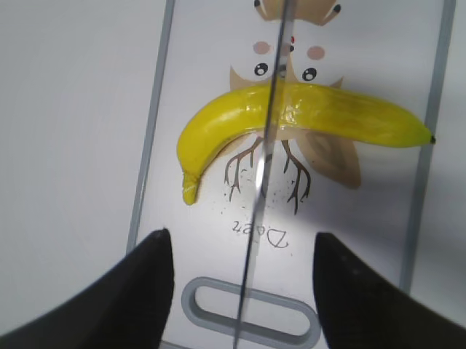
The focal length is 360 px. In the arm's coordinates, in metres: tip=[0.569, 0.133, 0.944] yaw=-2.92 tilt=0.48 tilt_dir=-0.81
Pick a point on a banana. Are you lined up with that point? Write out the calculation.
Banana: pixel (357, 116)
Spot straight below the gripper: (290, 216)
Gap right in the image ≈ 0.046 m
Gap up in the image ≈ 0.069 m
Image right, in the arm's axes = (cos(yaw), sin(yaw)) = (cos(-2.92), sin(-2.92)) = (-0.976, -0.220)
Image up, in the arm's axes = (-sin(yaw), cos(yaw)) = (0.220, -0.976)
Move = gap right × image right + gap up × image up = 0.046 × (-0.976, -0.220) + 0.069 × (0.220, -0.976) = (-0.030, -0.077) m
New position = tip + move = (0.569, 0.133) + (-0.030, -0.077) = (0.539, 0.056) m
Distance to move = √((-0.030)² + (-0.077)²) = 0.083 m
Lined up (within 0.02 m)? 0.083 ≥ 0.02, so no
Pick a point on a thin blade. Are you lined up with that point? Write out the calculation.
Thin blade: pixel (277, 87)
Spot straight below the gripper: (290, 216)
Gap right in the image ≈ -0.005 m
Gap up in the image ≈ 0.091 m
Image right, in the arm's axes = (cos(yaw), sin(yaw)) = (cos(-2.92), sin(-2.92)) = (-0.976, -0.220)
Image up, in the arm's axes = (-sin(yaw), cos(yaw)) = (0.220, -0.976)
Move = gap right × image right + gap up × image up = -0.005 × (-0.976, -0.220) + 0.091 × (0.220, -0.976) = (0.025, -0.088) m
New position = tip + move = (0.569, 0.133) + (0.025, -0.088) = (0.594, 0.045) m
Distance to move = √(0.025² + (-0.088)²) = 0.091 m
Lined up (within 0.02 m)? 0.091 ≥ 0.02, so no
